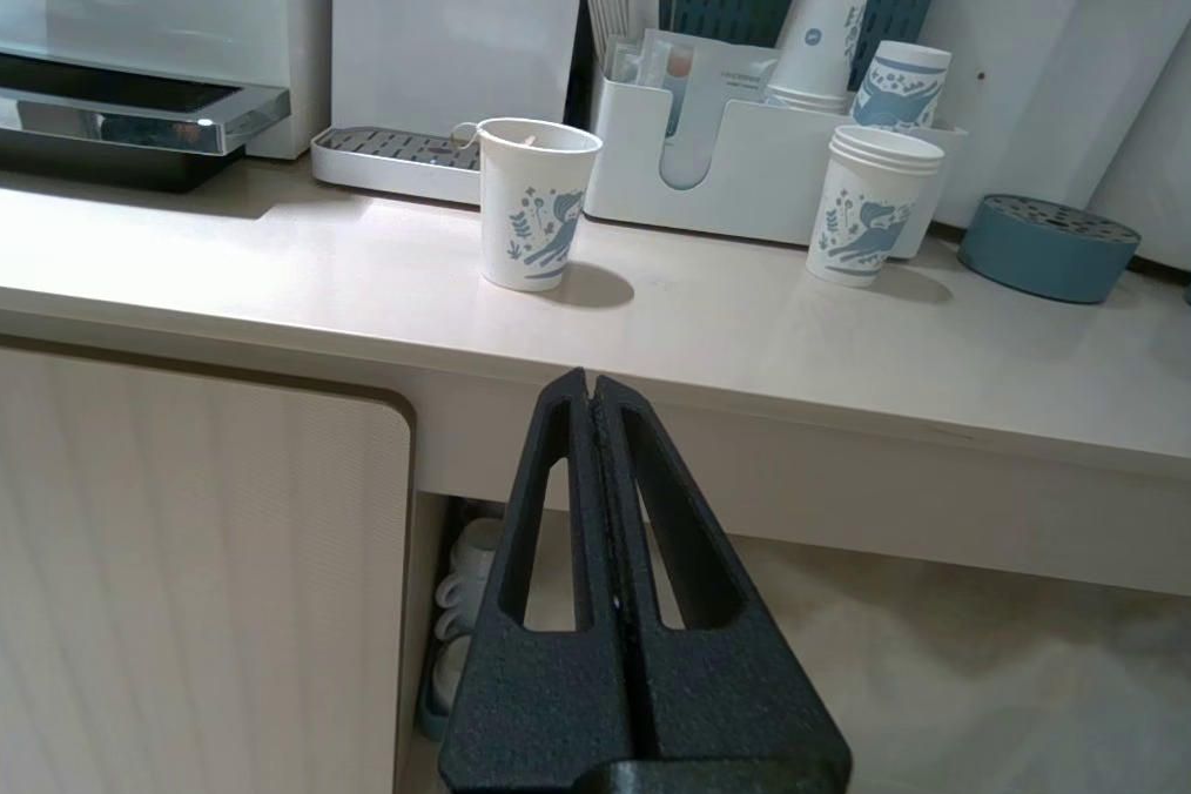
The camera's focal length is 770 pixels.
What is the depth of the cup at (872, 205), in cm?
54.7
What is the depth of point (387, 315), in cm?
43.0
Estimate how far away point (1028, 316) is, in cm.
57.2
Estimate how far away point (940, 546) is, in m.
0.473
